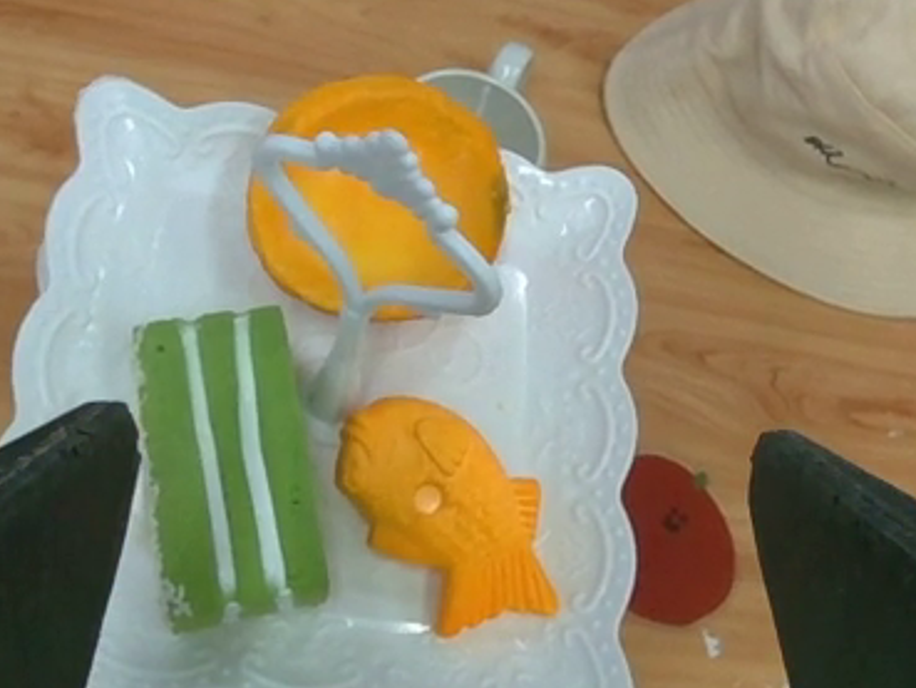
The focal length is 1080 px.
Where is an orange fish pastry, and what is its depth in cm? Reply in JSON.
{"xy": [445, 510], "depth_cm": 23.9}
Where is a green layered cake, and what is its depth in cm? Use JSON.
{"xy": [227, 425], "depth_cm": 22.6}
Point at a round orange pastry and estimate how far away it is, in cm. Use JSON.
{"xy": [371, 103], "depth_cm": 25.9}
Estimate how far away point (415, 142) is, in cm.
25.7
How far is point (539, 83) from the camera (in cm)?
63.2
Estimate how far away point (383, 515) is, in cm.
23.9
